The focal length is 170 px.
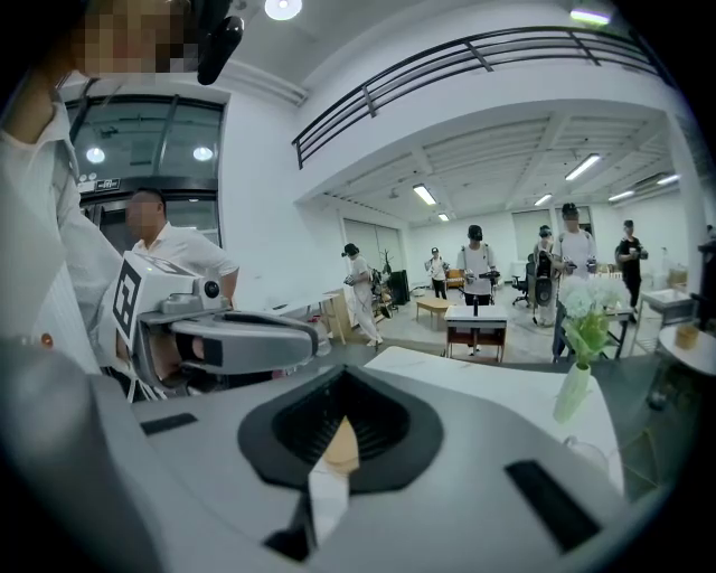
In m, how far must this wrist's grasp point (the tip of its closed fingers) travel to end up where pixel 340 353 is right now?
2.246

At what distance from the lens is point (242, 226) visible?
195.5 centimetres

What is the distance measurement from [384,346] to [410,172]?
287.5 cm

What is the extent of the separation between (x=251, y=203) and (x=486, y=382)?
2.800 m

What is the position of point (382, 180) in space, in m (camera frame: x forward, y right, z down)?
(2.738, 0.615, -1.903)

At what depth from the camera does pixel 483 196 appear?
3415 millimetres

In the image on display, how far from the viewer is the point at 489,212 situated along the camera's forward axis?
13.727 ft

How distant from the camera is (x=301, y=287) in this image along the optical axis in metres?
2.630

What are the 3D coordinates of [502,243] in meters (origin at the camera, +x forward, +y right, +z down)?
(4.104, 4.848, -1.322)

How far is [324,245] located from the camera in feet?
10.187

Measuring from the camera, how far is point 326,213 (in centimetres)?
316.9

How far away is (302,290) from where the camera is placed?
2644 mm

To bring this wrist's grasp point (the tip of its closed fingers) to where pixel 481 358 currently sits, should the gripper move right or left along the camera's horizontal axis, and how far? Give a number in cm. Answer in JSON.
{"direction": "right", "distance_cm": 160.5}

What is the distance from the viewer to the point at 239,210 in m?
1.922

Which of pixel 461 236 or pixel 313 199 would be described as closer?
pixel 313 199

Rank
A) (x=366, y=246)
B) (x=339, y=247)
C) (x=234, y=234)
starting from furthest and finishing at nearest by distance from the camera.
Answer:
(x=366, y=246), (x=339, y=247), (x=234, y=234)

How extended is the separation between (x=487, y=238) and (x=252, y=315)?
251.49 inches

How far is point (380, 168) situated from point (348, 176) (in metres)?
0.647

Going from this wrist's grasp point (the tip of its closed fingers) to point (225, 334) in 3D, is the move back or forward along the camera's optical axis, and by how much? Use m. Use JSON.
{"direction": "back", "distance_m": 0.019}

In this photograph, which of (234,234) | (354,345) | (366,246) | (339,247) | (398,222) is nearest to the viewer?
(234,234)

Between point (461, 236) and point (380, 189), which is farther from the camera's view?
point (461, 236)

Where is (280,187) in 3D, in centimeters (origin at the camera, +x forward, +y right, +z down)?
(238.1, -109.0, -157.9)

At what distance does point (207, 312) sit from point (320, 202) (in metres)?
3.378

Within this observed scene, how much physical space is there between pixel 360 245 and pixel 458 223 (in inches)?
135.69

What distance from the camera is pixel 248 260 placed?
6.652 feet

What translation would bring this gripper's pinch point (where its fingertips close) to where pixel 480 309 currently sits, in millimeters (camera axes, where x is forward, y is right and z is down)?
(1368, 1378, 195)

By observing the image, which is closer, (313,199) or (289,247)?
(289,247)
